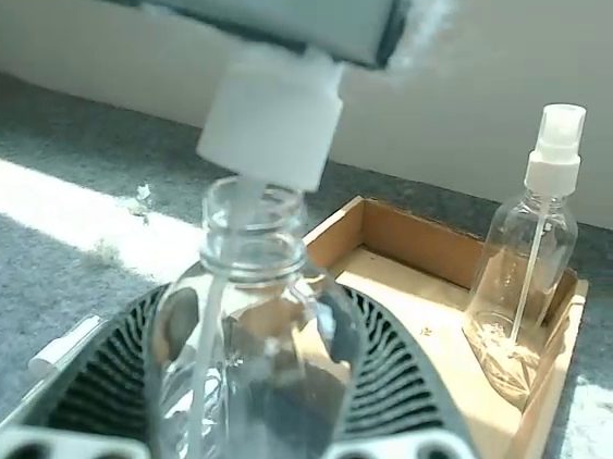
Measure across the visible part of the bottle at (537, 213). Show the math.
Physical size ≈ 15.3 cm
Edges: (488, 379), (571, 104)
Size in the image = √((571 - 488)² + (379 - 104)²) = 287 px
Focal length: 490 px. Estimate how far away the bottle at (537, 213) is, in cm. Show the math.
Depth = focal length × physical size / size in the image = 490 × 15.3 / 287 = 26.1 cm
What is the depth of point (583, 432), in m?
0.248
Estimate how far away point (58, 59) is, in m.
0.606
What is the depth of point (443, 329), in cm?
30.4
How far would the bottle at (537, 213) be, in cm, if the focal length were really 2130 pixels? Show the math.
Depth = focal length × physical size / size in the image = 2130 × 15.3 / 287 = 113.6 cm
